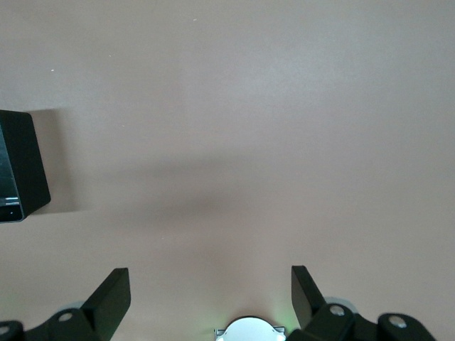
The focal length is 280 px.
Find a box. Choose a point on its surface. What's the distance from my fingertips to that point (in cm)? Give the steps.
Where the fingertips would meet: at (211, 271), depth ≈ 16.4 cm
Box: at (22, 167), depth ≈ 57.7 cm
Forward = object depth - fingertip depth = 57.7 - 16.4 = 41.3 cm
Right of the fingertips ≈ -42.7 cm
Down from the fingertips ≈ -6.9 cm
Straight-line distance = sqrt(forward^2 + right^2 + down^2) = sqrt(41.3^2 + (-42.7)^2 + (-6.9)^2) = 59.8 cm
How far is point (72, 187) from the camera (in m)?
0.673
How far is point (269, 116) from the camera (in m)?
0.611
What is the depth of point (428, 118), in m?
0.593
